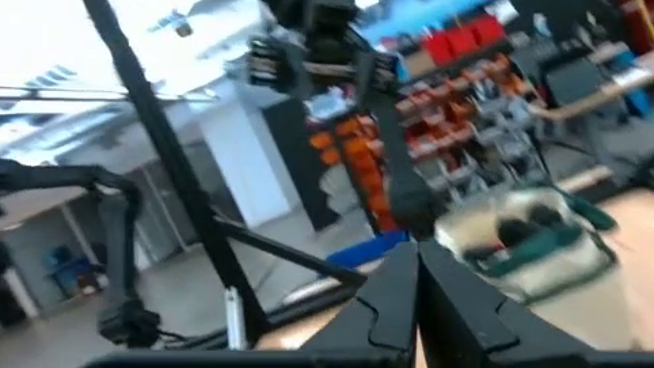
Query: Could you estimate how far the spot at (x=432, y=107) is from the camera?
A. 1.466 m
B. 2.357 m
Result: B
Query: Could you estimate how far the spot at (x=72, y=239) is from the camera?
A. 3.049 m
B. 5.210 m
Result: B
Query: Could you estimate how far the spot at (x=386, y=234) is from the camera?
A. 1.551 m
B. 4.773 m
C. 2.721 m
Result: C
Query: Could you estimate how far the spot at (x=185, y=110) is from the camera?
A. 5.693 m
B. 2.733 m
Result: A
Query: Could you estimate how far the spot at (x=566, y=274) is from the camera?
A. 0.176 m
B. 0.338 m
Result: B
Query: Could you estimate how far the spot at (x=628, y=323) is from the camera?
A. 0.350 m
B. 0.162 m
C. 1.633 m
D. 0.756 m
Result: A
